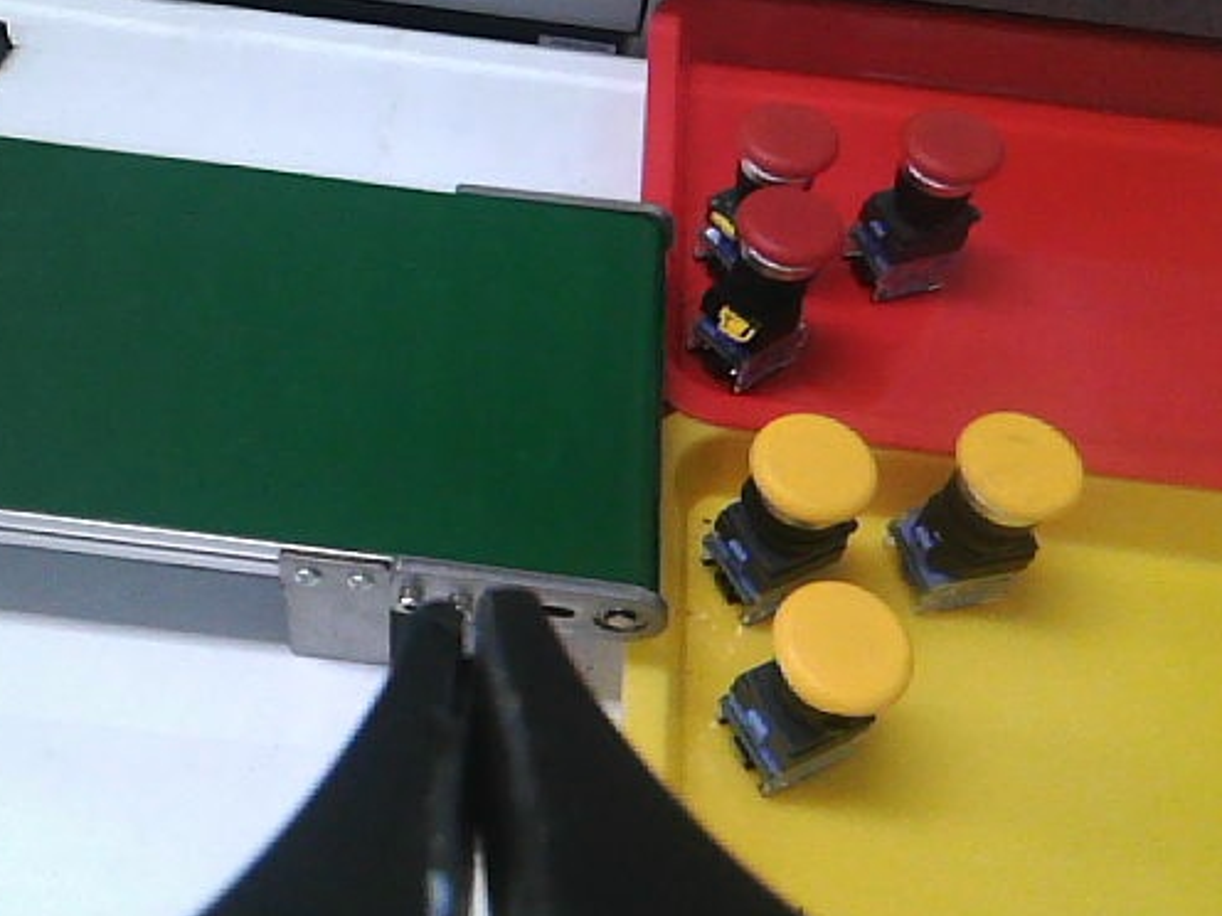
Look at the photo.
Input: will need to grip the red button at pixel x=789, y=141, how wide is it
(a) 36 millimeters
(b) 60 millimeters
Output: a
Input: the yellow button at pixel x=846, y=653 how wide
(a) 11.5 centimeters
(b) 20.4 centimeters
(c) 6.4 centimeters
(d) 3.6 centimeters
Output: d
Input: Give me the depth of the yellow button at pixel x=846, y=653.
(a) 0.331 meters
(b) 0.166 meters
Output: a
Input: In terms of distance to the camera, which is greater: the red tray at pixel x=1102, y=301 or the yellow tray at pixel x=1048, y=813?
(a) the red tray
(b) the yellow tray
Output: a
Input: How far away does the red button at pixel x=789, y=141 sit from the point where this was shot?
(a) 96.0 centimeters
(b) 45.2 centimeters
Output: b
